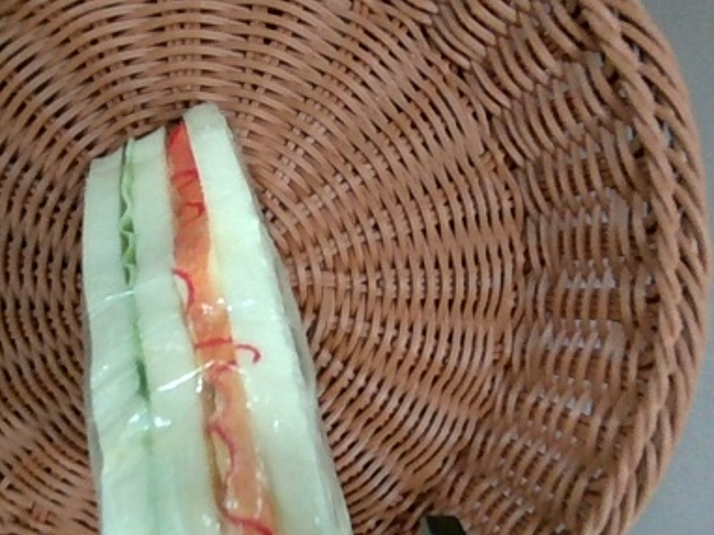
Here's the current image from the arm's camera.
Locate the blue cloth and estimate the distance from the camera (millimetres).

The camera can't see the blue cloth from here.

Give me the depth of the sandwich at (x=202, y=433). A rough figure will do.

153 millimetres.

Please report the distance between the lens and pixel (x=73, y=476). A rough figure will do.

243 millimetres.

